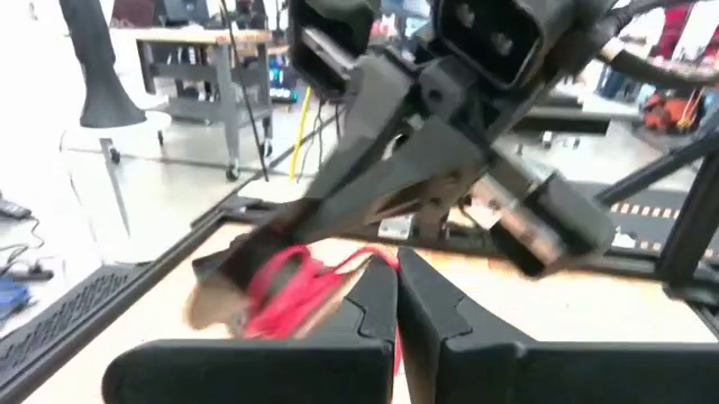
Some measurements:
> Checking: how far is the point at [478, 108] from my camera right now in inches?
6 inches
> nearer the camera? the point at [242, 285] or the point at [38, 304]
the point at [242, 285]
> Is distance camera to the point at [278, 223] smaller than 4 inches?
no
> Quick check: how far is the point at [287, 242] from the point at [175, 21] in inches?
154 inches
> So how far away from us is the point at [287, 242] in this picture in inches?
6 inches
